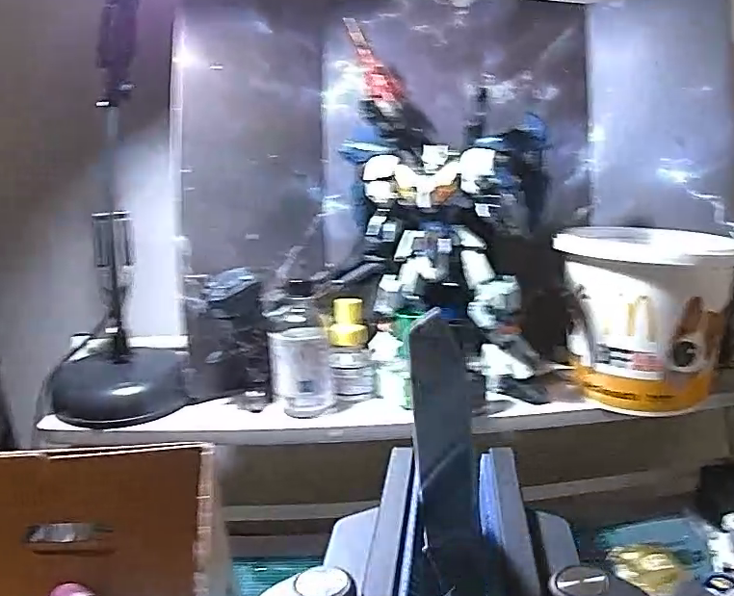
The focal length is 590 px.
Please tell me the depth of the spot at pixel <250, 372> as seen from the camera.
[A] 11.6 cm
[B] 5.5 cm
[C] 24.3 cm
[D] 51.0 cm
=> [D] 51.0 cm
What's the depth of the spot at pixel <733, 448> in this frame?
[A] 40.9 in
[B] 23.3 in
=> [B] 23.3 in
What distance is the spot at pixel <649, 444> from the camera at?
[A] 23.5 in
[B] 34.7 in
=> [A] 23.5 in
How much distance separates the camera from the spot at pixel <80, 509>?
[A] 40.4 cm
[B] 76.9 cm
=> [A] 40.4 cm
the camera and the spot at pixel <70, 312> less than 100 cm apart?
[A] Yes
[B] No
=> [A] Yes
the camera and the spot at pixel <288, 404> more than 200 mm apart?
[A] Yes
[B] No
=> [A] Yes
